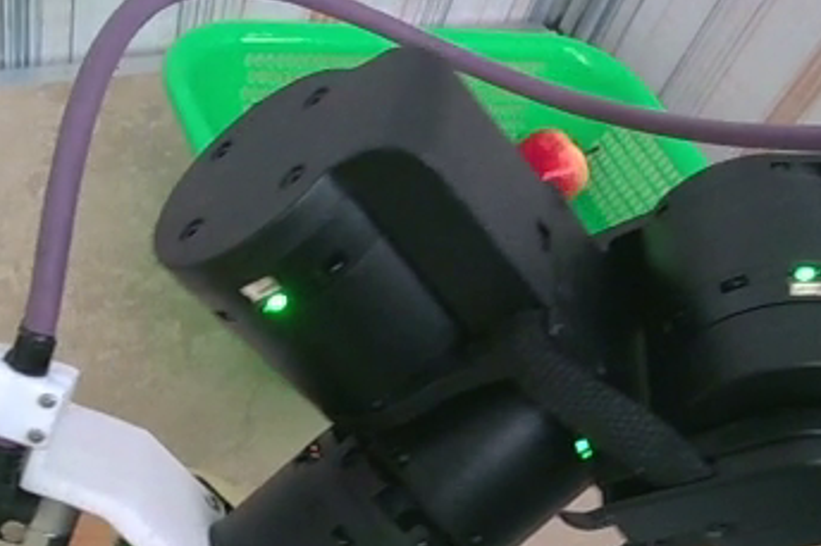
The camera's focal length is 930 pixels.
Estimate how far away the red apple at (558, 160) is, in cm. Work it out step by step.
Real size ≈ 5.6 cm
Edge pixels: (532, 134), (584, 186)
Size in pixels = √((584 − 532)² + (186 − 134)²) = 74 px
Distance = focal length × real size / size in pixels = 930 × 5.6 / 74 = 70.4 cm
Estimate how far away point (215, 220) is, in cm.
18.6
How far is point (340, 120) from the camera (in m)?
0.179
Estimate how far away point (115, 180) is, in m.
0.613
